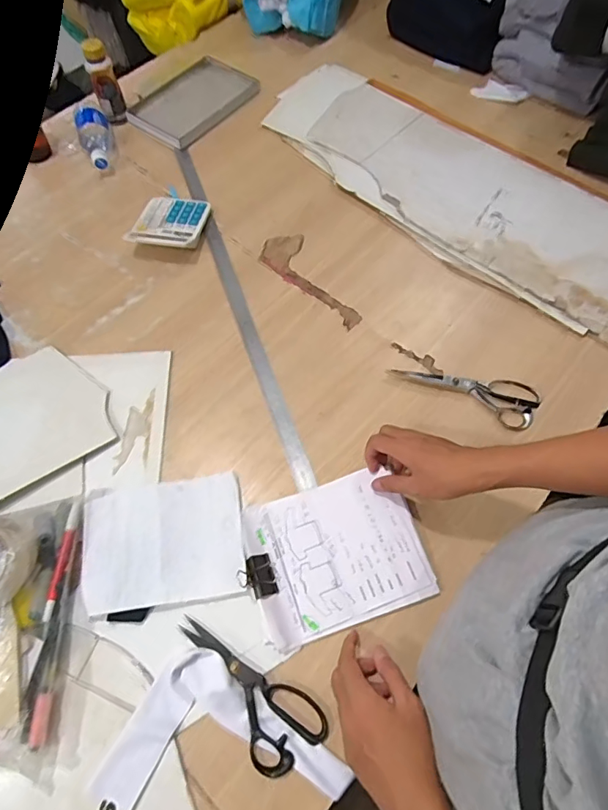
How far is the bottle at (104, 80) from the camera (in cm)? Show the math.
Edges: (89, 37), (118, 123)
Actual span ≈ 18.1 cm
Span in pixels = √((118 - 89)² + (123 - 37)²) = 91 px
Focal length ≈ 470 px
Distance from the camera = focal length · actual span / span in pixels = 470 · 18.1 / 91 = 93.5 cm
